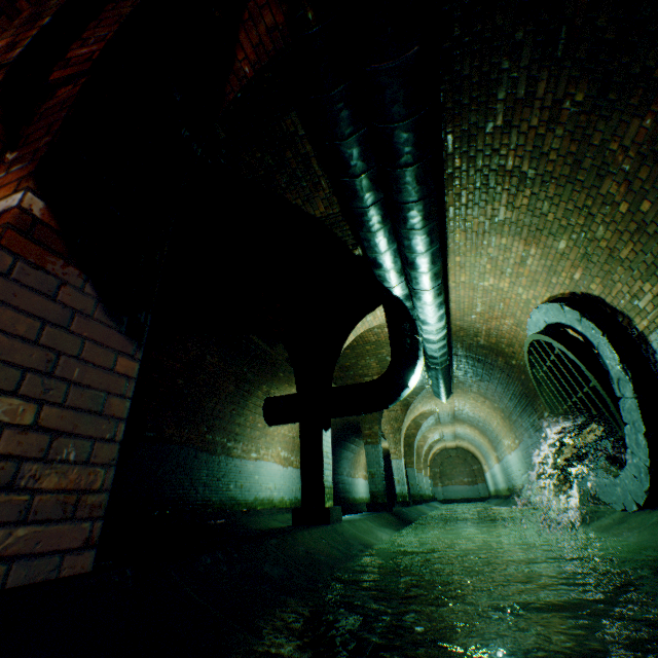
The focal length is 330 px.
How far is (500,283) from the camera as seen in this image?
654 centimetres

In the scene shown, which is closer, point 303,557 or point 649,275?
point 303,557

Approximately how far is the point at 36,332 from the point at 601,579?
4661mm

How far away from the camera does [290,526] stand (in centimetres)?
486

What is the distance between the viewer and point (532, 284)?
596 cm

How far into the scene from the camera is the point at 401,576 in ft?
10.0

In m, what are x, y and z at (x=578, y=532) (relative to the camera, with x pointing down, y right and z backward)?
(3.17, 3.89, -5.13)

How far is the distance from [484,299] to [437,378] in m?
3.50

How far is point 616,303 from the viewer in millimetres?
4410

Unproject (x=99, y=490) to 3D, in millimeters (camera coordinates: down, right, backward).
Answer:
(630, -894, -1280)

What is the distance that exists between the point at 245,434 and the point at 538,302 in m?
10.1

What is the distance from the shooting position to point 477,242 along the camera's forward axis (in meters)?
5.80

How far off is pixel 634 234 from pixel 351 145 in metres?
3.33

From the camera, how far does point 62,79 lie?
1635 mm

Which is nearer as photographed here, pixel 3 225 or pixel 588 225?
pixel 3 225

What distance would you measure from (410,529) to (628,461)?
13.9 ft

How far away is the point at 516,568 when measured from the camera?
3773 mm

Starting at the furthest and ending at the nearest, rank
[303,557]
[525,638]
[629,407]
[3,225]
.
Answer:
[629,407] → [303,557] → [525,638] → [3,225]

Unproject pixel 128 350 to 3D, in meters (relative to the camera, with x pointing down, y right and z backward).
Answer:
(0.10, -0.93, -1.53)

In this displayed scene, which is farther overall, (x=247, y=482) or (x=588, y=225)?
(x=247, y=482)

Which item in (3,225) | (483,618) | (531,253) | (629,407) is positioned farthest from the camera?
(531,253)

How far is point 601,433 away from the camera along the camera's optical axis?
518cm

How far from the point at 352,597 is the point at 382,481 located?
25.9 ft
